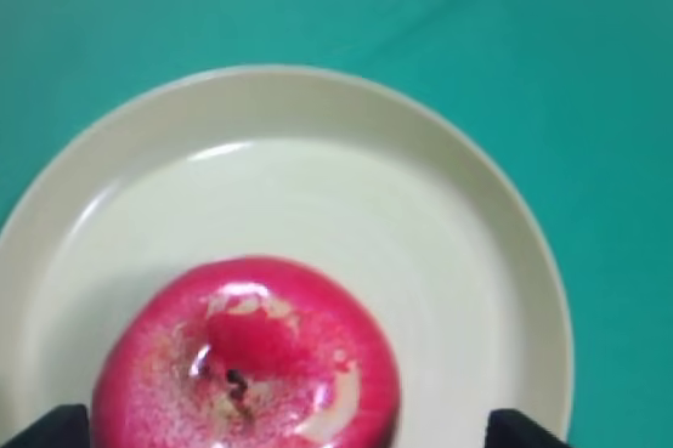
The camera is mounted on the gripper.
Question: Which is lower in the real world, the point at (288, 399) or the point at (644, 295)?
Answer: the point at (644, 295)

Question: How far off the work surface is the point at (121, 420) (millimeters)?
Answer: 70 mm

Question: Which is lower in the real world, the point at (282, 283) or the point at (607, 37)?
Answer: the point at (607, 37)

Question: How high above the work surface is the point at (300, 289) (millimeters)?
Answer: 72 mm

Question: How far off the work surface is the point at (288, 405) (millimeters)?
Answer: 72 mm

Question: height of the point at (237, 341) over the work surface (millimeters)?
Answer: 72 mm

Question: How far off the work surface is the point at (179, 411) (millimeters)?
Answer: 72 mm

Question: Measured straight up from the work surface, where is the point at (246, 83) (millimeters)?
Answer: 20 mm

